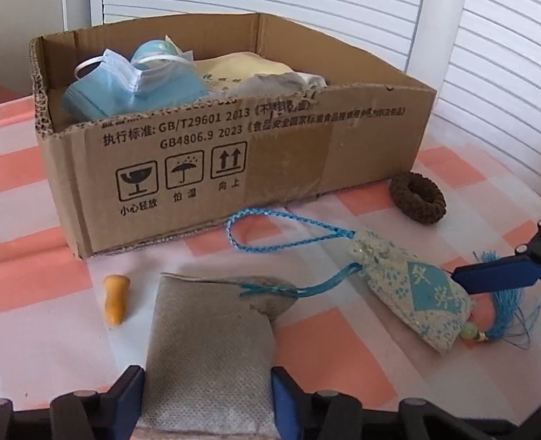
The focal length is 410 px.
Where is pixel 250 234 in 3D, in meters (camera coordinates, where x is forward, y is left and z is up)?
(0.228, 0.011, -0.008)

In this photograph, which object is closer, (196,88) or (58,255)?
(58,255)

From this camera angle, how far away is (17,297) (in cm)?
16.9

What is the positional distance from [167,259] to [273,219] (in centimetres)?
6.9

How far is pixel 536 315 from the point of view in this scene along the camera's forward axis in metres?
0.213

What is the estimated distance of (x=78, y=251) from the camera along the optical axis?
0.604 ft

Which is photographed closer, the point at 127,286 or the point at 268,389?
the point at 268,389

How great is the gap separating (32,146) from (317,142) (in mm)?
221

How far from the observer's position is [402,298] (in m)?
0.192

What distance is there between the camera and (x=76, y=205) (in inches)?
6.61

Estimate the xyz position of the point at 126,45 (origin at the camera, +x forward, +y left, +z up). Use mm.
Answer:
(355, 134, 177)

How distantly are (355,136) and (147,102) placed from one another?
128mm

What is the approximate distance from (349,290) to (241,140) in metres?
0.094

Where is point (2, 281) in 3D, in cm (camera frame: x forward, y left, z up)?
(17.4, 13.8, -2.8)

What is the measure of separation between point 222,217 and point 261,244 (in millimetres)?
27

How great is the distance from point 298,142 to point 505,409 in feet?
0.582

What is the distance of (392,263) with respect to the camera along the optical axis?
0.200 m

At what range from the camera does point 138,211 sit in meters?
0.191

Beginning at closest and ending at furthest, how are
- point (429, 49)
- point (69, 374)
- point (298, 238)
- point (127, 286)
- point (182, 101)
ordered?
point (69, 374)
point (127, 286)
point (298, 238)
point (182, 101)
point (429, 49)

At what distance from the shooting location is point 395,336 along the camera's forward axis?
187 millimetres

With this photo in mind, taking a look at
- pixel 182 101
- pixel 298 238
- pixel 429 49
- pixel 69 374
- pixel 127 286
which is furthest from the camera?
pixel 429 49

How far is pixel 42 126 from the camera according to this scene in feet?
0.497

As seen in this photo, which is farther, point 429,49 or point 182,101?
point 429,49
